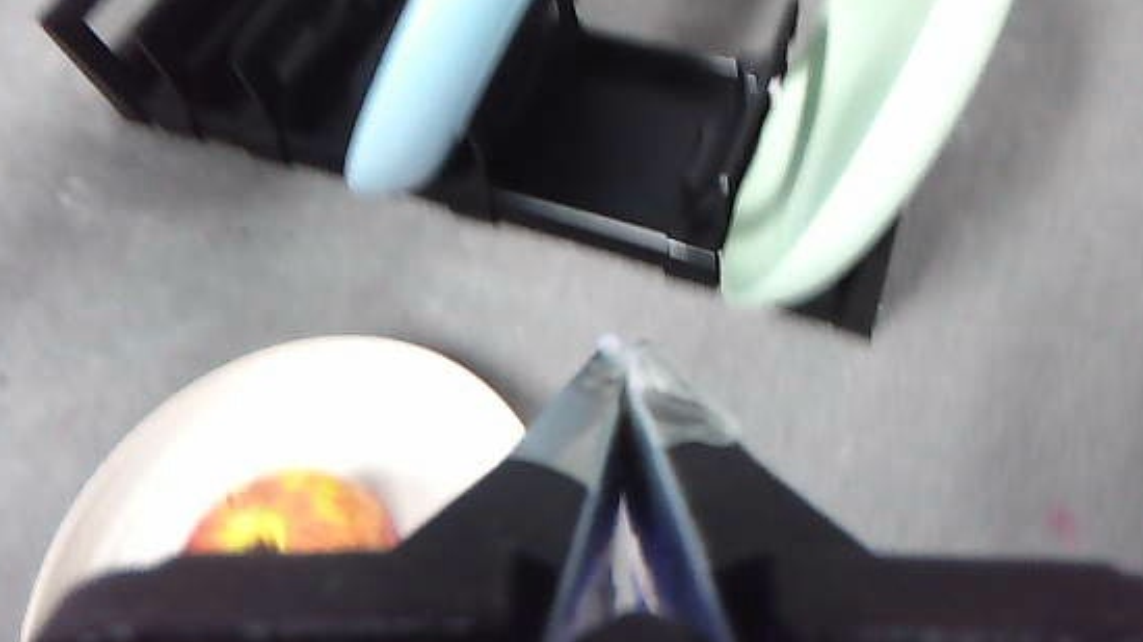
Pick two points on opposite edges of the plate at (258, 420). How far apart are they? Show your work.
True size ≈ 17.3 cm
Opposite edges: (56, 531), (495, 390)
Apparent size = sqrt((495 - 56)^2 + (531 - 390)^2) = 461 px
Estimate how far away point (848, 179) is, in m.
0.263
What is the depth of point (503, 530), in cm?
8.1
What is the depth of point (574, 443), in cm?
9.9
